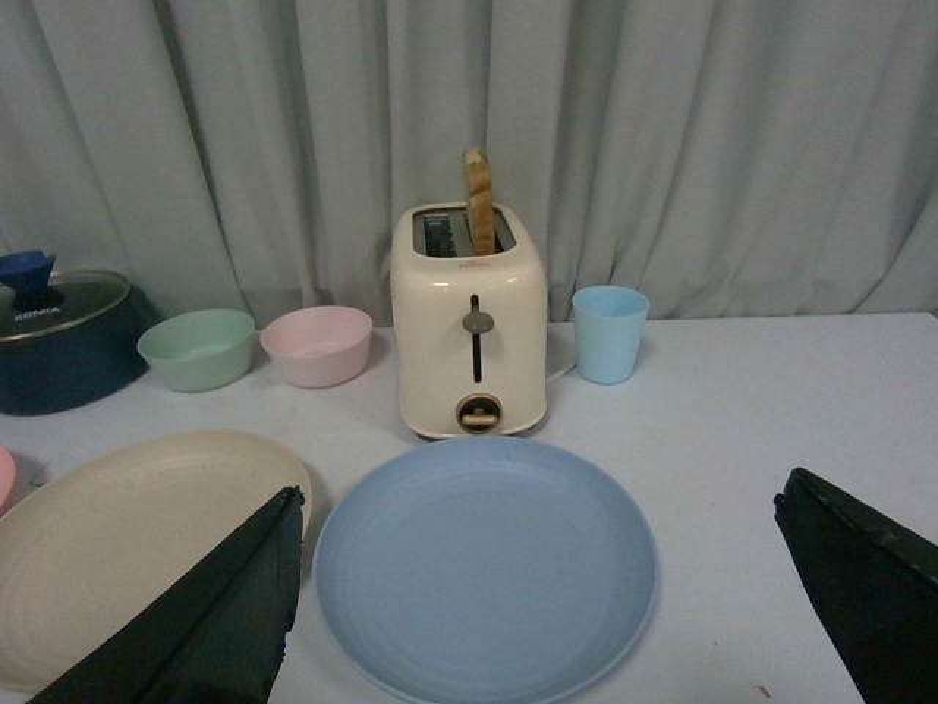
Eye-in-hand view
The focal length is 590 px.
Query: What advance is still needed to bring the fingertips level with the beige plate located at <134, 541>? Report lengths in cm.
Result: About 22.7 cm.
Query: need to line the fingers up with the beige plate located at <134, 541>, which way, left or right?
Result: It's left for the beige plate located at <134, 541>.
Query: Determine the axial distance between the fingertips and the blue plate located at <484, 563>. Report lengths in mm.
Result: About 203 mm along the axis.
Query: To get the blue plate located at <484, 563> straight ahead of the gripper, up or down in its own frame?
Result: In the gripper's own frame, pointing straight at the blue plate located at <484, 563> requires the gripper to move down.
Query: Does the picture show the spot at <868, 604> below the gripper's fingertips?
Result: Yes.
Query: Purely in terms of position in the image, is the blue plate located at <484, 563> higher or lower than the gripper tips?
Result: The blue plate located at <484, 563> is lower in the image.
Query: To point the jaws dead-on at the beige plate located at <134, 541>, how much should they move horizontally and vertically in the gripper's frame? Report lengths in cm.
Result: Go 25.7 cm to the left and 26.2 cm down.
